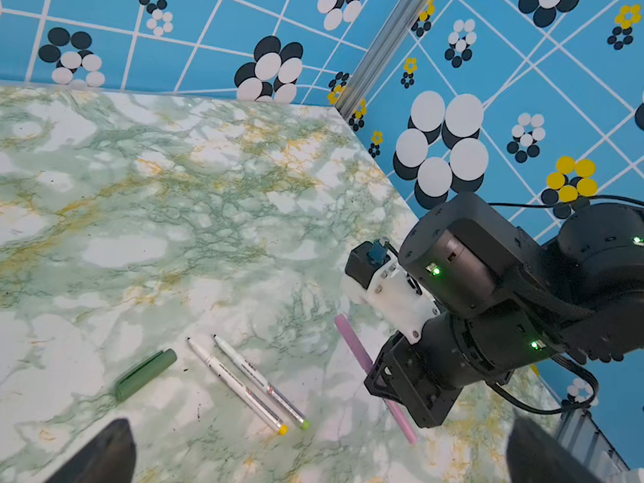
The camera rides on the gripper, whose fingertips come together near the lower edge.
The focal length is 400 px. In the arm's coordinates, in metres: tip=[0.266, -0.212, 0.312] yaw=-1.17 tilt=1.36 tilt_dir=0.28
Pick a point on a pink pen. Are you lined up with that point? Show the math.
Pink pen: at (339, 319)
Going straight down, the gripper lands: below the picture
Offset right in the picture ≈ 0.172 m
Offset up in the picture ≈ 0.237 m
Picture right, in the arm's axes = (cos(yaw), sin(yaw)) = (cos(-1.17), sin(-1.17)) = (0.390, -0.921)
Picture up, in the arm's axes = (-sin(yaw), cos(yaw)) = (0.921, 0.390)
Move = offset right · picture right + offset up · picture up = 0.172 · (0.390, -0.921) + 0.237 · (0.921, 0.390) = (0.285, -0.066) m
New position = tip + move = (0.266, -0.212) + (0.285, -0.066) = (0.551, -0.278) m
Length of the move = √(0.285² + (-0.066)²) = 0.293 m
Lined up (within 0.02 m)? 0.293 ≥ 0.02, so no
